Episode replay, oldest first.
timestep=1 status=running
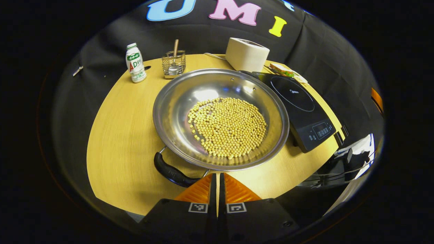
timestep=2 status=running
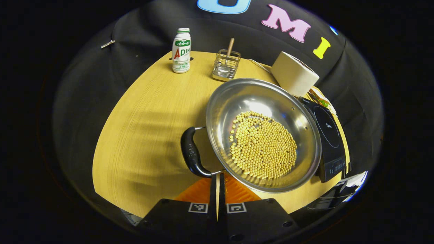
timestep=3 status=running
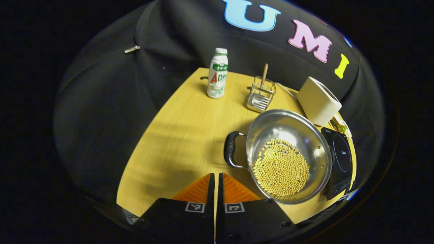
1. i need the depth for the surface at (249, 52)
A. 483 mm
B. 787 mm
A. 483 mm
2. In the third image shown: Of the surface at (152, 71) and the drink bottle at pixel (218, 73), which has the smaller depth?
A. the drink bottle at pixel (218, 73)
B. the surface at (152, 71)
A. the drink bottle at pixel (218, 73)
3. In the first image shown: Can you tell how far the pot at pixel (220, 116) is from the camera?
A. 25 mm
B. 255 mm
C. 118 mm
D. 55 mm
B. 255 mm
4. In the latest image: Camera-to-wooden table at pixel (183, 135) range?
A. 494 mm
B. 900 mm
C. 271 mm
C. 271 mm
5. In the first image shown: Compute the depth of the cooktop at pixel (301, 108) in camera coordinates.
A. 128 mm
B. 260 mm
B. 260 mm
